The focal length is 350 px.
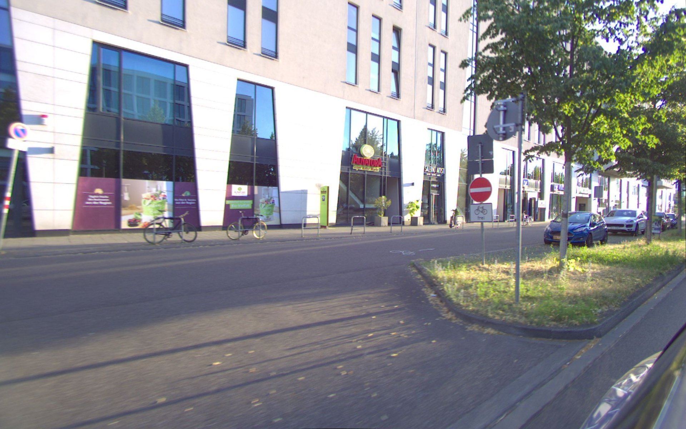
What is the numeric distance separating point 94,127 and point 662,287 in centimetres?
1709

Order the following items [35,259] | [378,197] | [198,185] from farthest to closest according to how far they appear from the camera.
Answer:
1. [378,197]
2. [198,185]
3. [35,259]

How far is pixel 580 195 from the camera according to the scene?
5448 centimetres

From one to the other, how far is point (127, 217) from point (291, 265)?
873cm

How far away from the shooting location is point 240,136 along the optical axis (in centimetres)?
1668

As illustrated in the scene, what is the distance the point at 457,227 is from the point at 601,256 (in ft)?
40.8

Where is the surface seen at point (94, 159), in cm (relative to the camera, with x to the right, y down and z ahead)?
(-899, -181, 1306)

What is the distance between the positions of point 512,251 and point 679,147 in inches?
367

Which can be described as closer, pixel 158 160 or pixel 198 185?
pixel 158 160

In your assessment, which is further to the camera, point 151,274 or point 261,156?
point 261,156

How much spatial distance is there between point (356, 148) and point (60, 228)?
49.1ft

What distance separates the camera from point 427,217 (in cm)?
2978

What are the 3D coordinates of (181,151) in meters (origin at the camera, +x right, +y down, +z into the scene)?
(-6.65, -2.40, 15.01)

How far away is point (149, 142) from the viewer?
46.6 feet

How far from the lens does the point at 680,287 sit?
7131 millimetres

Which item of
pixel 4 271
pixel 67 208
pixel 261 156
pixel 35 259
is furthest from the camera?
pixel 261 156

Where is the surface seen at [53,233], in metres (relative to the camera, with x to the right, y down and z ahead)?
(-9.81, 0.76, 12.22)

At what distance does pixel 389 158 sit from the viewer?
23425 millimetres

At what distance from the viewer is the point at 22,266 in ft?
24.7

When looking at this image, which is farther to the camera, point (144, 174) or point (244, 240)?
point (144, 174)

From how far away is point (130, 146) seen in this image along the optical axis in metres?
13.8

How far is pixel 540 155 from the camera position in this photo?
8.37 m

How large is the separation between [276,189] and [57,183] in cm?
873
